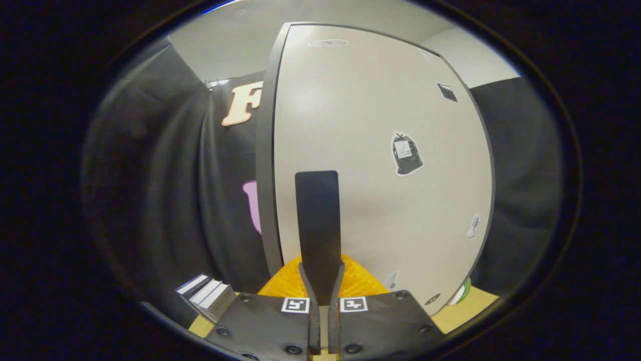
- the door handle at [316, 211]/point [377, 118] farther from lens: point [377, 118]
